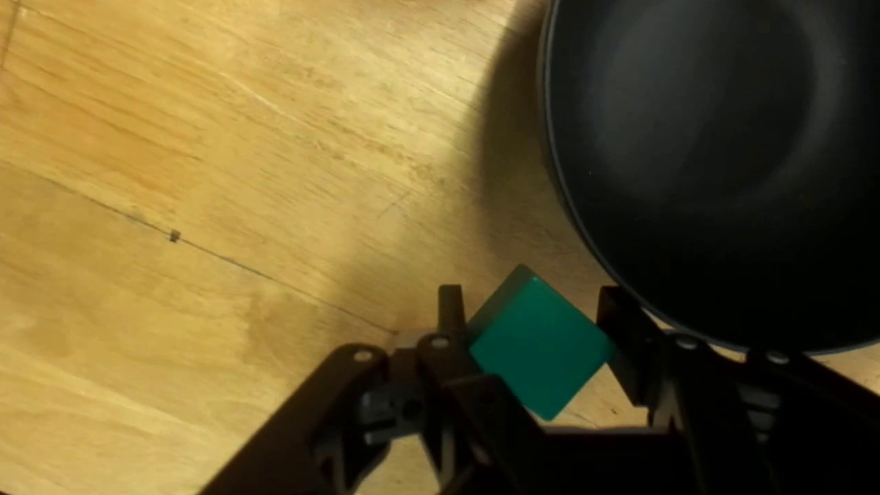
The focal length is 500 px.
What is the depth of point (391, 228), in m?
0.22
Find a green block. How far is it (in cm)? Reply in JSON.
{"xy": [539, 346], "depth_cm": 15.1}
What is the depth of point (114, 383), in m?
0.23
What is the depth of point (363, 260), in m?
0.22
